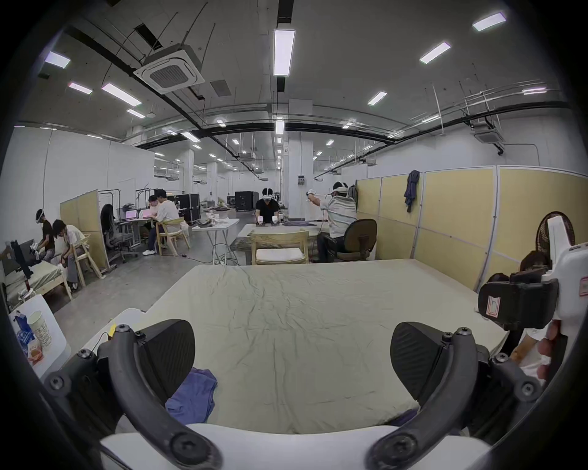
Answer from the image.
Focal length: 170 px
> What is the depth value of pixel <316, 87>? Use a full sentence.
The camera sees pixel <316, 87> at a depth of 484.6cm.
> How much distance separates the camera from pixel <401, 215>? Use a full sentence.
In this image, the depth of pixel <401, 215> is roughly 205.5cm.
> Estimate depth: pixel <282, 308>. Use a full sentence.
The camera depth at pixel <282, 308> is 80.3cm.
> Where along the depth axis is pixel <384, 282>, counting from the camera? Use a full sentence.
Pixel <384, 282> has a depth from the camera of 102.5cm.
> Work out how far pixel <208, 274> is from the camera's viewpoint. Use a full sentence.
From where the picture was taken, pixel <208, 274> is about 112.8cm away.
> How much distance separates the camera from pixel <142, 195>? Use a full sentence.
The z-distance from the camera to pixel <142, 195> is 382.1cm.
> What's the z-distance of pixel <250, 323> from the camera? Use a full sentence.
The camera is separated from pixel <250, 323> by 68.9cm.
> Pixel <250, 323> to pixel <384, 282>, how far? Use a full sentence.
The Euclidean distance from pixel <250, 323> to pixel <384, 282> measures 86.3cm.
